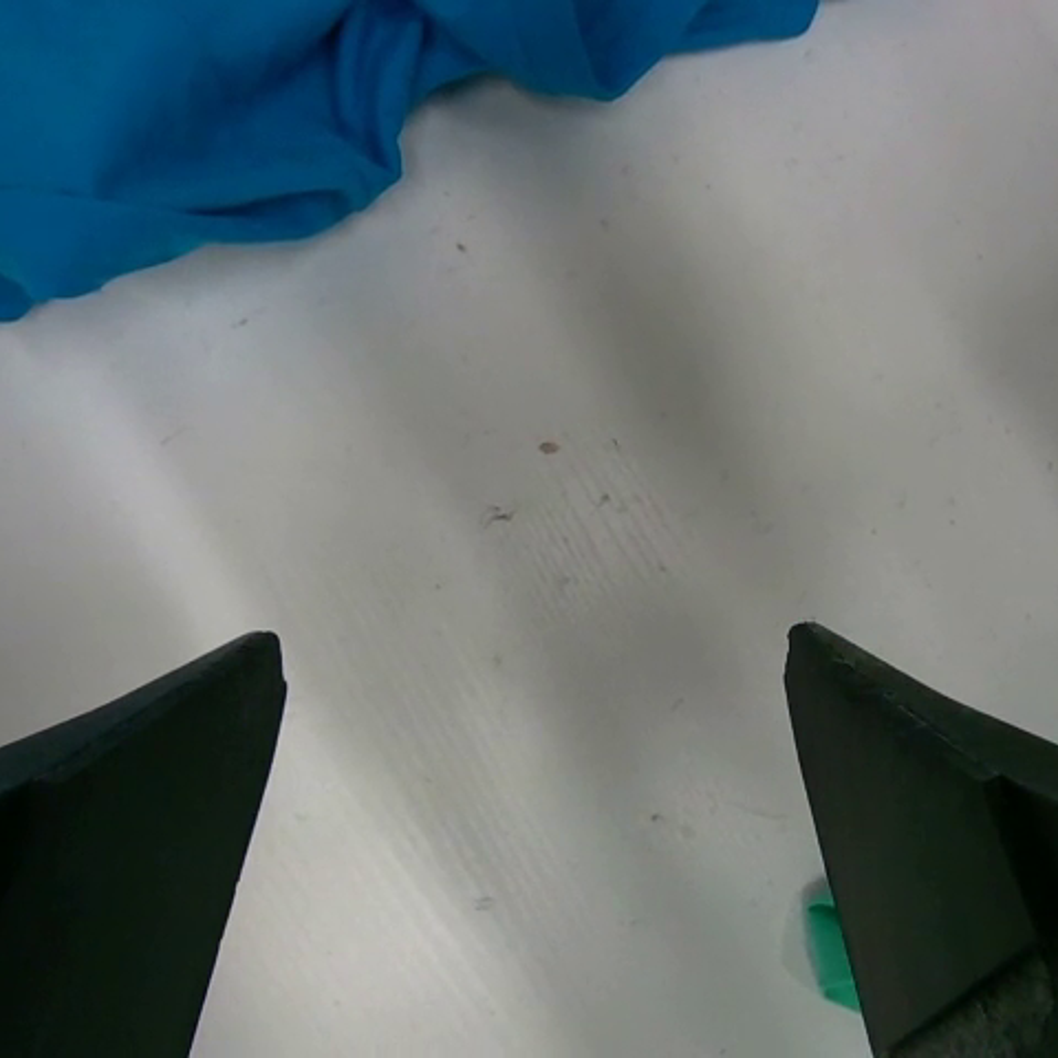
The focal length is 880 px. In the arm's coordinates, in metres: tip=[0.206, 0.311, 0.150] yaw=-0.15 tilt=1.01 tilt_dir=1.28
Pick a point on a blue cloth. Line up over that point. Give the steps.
Blue cloth: pixel (188, 133)
Where the gripper would land: (461, 646)
Error right in the picture: about -0.072 m
Error up in the picture: about 0.124 m
Picture right, in the arm's axes = (cos(yaw), sin(yaw)) = (cos(-0.15), sin(-0.15)) = (0.989, -0.149)
Picture up, in the arm's axes = (-sin(yaw), cos(yaw)) = (0.149, 0.989)
Move = error right * picture right + error up * picture up = -0.072 * (0.989, -0.149) + 0.124 * (0.149, 0.989) = (-0.053, 0.133) m
Target = tip + move = (0.206, 0.311) + (-0.053, 0.133) = (0.153, 0.444) m
Distance to move = sqrt((-0.053)^2 + 0.133^2) = 0.143 m
Lined up already (within 0.02 m)? 0.143 >= 0.02, so no
